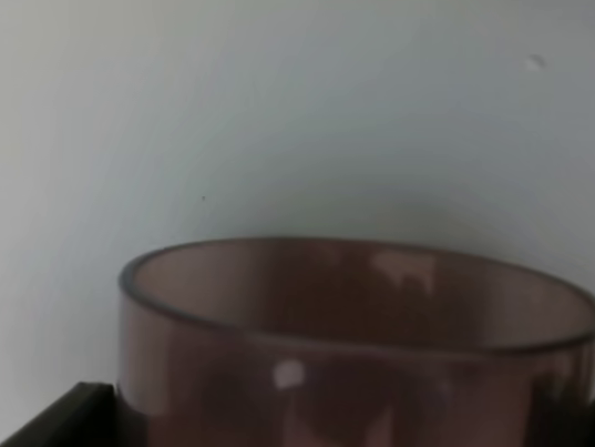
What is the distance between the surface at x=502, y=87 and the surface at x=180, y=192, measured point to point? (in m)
0.072 metres
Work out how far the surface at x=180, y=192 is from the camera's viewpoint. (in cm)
14.2 centimetres
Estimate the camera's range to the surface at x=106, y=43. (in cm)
13.8 centimetres
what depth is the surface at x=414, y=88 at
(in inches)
5.6 inches
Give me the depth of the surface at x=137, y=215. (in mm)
142 millimetres
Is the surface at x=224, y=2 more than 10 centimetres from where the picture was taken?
yes
